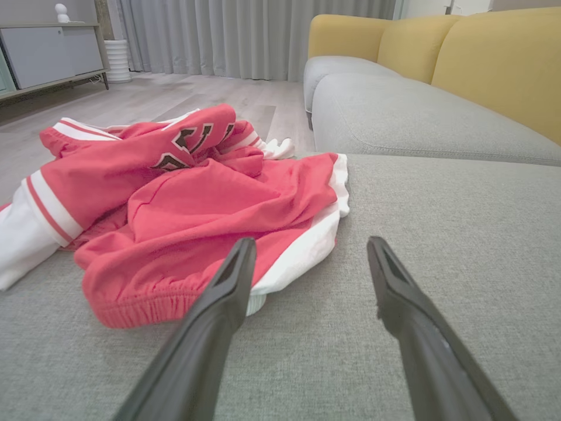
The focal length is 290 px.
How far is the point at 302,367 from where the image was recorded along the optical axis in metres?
0.149

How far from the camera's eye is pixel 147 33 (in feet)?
11.058

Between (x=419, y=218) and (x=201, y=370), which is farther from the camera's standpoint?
(x=419, y=218)

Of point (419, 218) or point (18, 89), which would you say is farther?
point (18, 89)

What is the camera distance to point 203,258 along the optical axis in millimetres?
170

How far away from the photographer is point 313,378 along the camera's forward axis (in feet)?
0.473

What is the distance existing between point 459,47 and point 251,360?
160.4cm

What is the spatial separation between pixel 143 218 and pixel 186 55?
12.676ft

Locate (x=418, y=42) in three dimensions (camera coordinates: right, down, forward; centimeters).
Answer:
(82.7, -101.6, 166.6)

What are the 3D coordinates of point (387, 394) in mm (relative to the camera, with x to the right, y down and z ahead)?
(54, 94, 135)

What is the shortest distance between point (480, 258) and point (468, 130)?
564 mm

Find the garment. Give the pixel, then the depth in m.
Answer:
(181, 205), 0.212 m

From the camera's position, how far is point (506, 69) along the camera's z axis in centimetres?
91.2

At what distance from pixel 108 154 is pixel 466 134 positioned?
0.688 metres

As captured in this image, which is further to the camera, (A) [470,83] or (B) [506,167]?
(A) [470,83]

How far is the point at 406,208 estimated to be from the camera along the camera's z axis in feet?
0.874

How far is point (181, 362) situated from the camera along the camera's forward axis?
0.061 meters

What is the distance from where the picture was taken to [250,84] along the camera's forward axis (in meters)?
3.182
